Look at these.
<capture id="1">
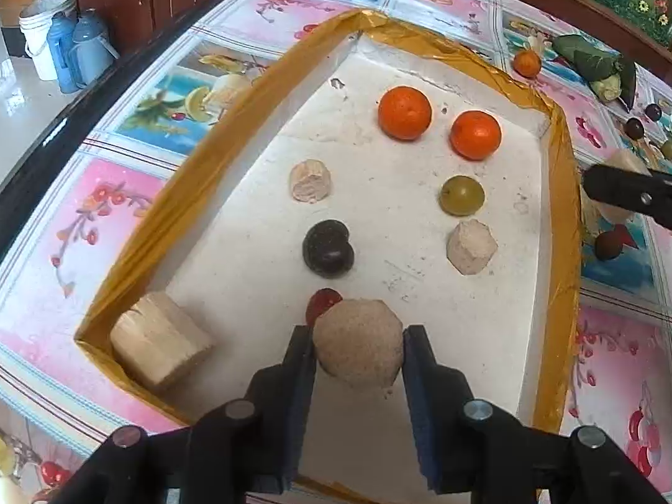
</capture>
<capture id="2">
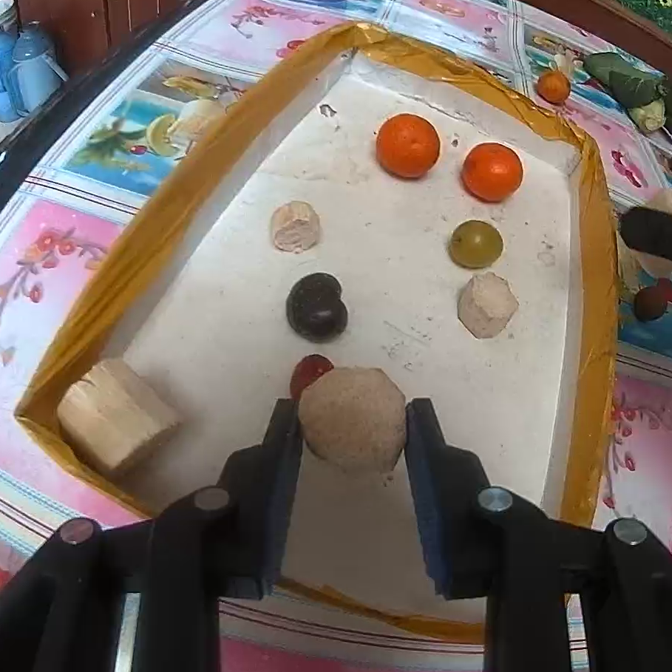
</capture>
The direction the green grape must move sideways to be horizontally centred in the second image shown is left.
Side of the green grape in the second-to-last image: right.
